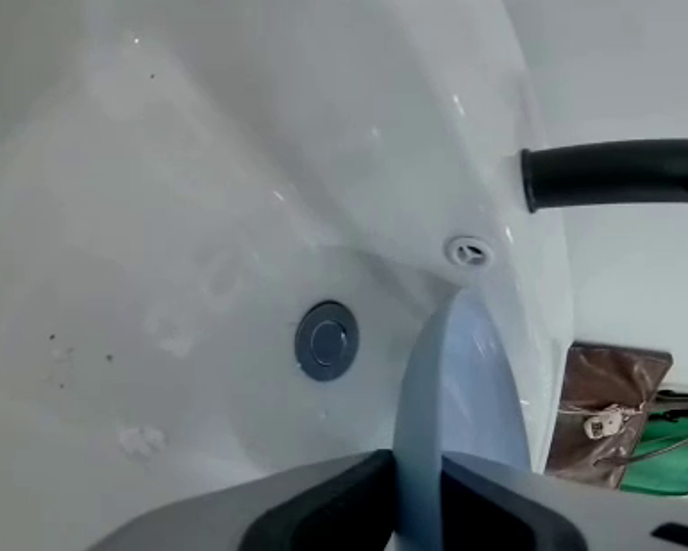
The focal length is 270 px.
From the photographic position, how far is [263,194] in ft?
0.536

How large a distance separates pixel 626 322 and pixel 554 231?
0.279 meters

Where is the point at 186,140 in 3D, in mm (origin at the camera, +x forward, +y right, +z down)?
(131, -82, -70)

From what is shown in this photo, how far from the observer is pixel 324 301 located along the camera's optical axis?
196 millimetres

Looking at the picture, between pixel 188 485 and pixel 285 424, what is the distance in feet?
0.239

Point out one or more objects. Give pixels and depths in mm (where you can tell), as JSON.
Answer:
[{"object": "round drain", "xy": [329, 340], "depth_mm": 200}, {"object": "plate", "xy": [454, 385]}]

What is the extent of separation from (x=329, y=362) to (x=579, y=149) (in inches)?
8.93

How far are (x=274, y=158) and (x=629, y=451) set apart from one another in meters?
0.765

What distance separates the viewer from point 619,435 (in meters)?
0.290

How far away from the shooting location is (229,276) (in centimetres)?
15.2

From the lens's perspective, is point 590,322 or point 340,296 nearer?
point 340,296

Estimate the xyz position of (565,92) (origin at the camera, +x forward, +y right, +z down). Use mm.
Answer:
(157, 168, -161)

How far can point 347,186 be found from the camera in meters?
0.162

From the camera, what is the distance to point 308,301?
7.41 inches

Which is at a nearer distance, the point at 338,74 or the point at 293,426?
the point at 338,74

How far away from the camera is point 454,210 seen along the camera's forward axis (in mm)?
146

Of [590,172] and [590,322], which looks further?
[590,322]

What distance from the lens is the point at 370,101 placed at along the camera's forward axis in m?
0.117
